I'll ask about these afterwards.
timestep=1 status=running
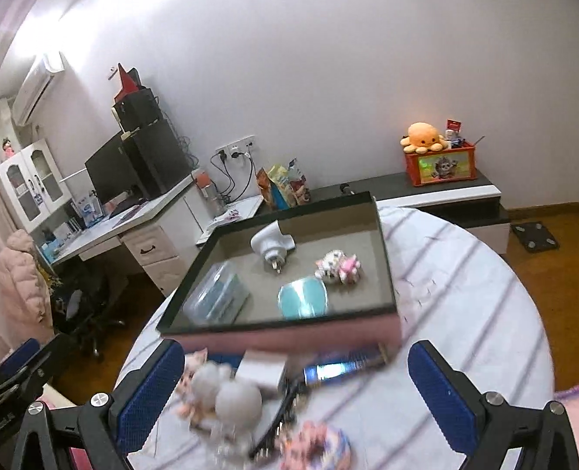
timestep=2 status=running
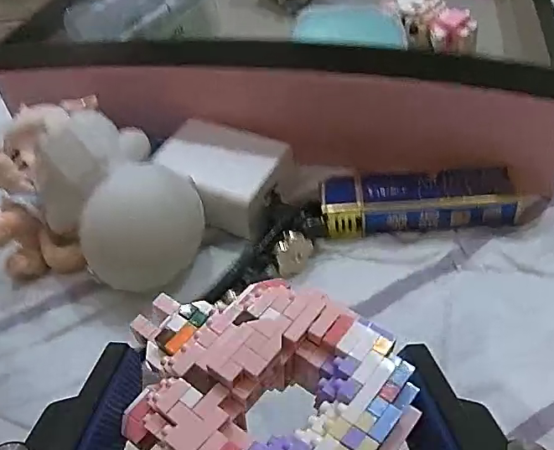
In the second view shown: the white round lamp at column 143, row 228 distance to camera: 0.169 m
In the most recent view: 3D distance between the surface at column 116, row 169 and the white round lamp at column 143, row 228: 0.025 m
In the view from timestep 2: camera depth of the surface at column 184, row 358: 0.096 m
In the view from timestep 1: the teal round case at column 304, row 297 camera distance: 0.278 m
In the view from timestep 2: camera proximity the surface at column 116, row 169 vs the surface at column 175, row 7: The surface at column 116, row 169
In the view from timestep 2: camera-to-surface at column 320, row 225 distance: 0.191 m
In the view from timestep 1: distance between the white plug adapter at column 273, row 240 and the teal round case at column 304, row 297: 0.132 m
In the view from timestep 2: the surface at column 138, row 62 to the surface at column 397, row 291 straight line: 0.143 m
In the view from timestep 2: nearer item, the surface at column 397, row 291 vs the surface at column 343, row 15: The surface at column 397, row 291
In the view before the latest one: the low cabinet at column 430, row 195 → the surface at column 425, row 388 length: 1.105 m
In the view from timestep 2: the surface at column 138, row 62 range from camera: 0.211 m
